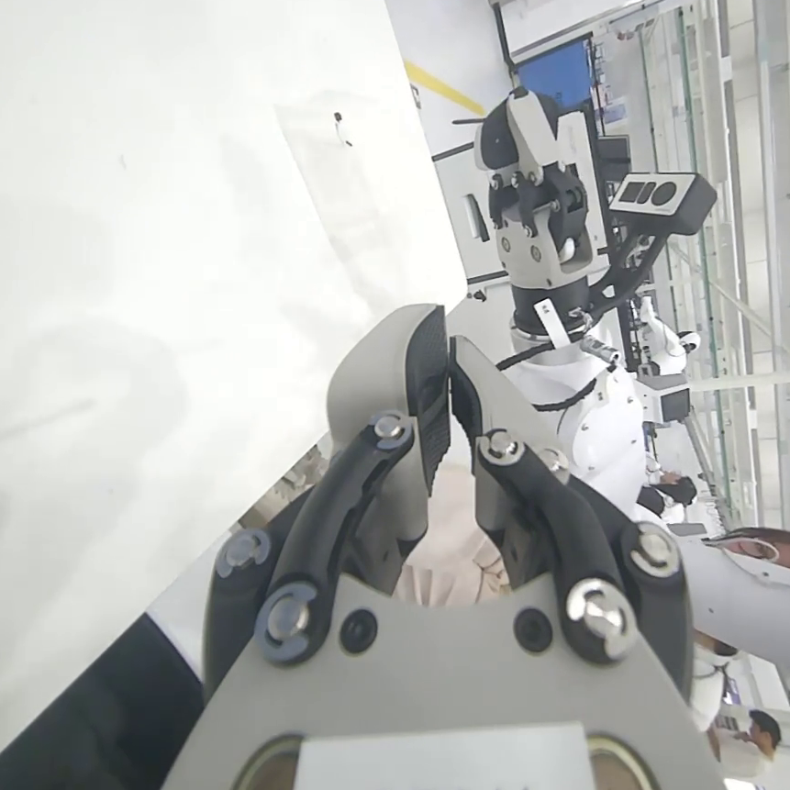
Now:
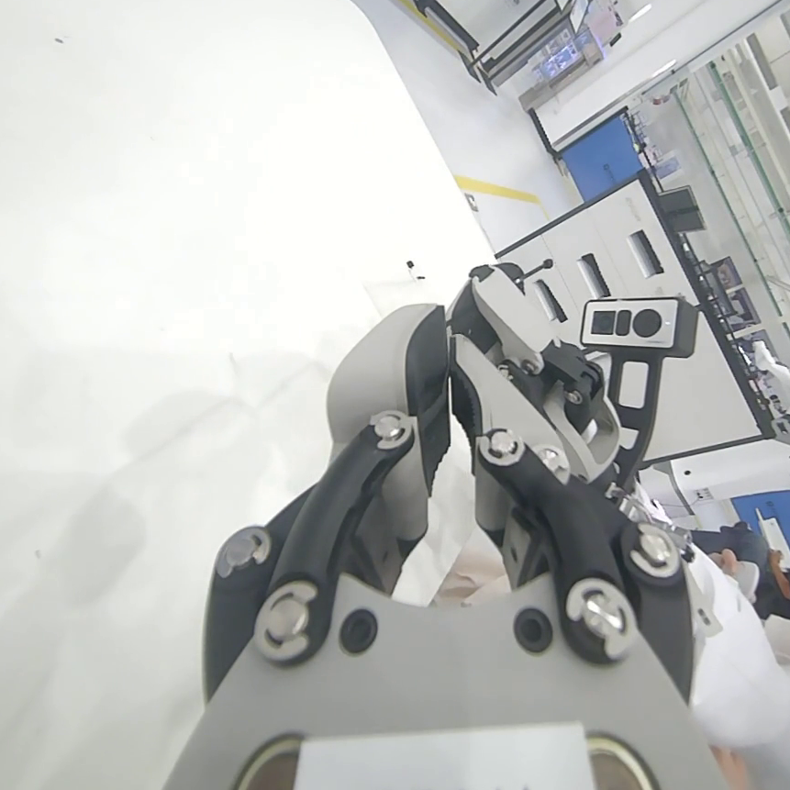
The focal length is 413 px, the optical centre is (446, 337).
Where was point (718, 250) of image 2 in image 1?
hidden
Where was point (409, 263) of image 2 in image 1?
[337, 116]
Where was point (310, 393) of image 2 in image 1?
[211, 223]
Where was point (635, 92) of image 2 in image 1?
[603, 18]
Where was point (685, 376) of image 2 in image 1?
hidden
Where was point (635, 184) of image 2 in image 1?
[579, 115]
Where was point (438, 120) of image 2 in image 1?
out of view
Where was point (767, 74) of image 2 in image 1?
[724, 39]
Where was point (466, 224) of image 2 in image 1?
[405, 101]
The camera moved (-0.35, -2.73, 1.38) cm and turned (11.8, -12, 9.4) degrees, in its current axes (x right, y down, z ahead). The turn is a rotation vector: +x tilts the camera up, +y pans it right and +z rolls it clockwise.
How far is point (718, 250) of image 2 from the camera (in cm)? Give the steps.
Match in image 1: hidden, so can't triangulate
Estimated depth: about 426.3 cm
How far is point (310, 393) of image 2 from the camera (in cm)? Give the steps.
Match in image 1: (211, 223)
Lens distortion: small
With the camera's turn undone = (211, 223) rotated by (-11.8, 12, -9.4) degrees = (312, 345)
Parallax in y = 345 - 393 = -48 px
Pixels from centre = 345 - 337 = 8 px
Depth = (focal length * move down - pixels from centre * move ahead) / parallax = (413 * (-2.73) - 8 * 1.38) / (-48) = (-1127.49 - 11.04) / (-48) = -1138.53 / (-48) = 23.7 cm
